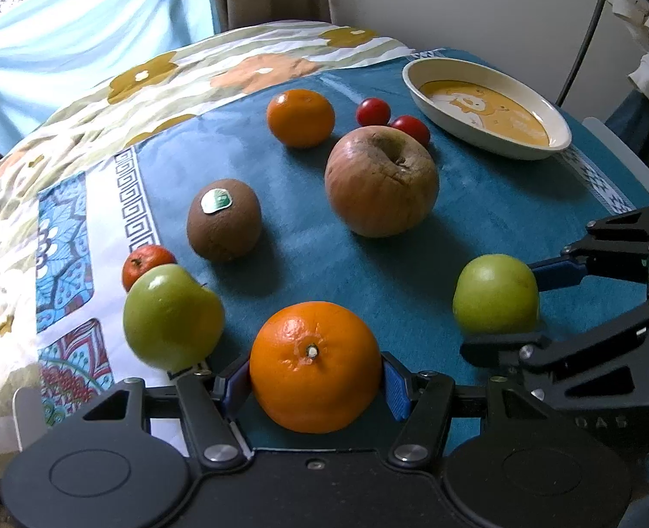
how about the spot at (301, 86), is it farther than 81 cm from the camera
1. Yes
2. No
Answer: 2. No
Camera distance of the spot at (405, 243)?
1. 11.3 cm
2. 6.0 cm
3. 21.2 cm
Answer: 3. 21.2 cm
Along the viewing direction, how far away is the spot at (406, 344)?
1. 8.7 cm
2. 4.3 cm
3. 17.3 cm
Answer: 3. 17.3 cm
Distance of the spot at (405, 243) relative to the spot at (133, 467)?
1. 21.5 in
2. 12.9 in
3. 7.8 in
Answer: 3. 7.8 in
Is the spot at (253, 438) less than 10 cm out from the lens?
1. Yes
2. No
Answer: 2. No
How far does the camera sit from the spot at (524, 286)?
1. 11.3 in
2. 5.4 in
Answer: 2. 5.4 in
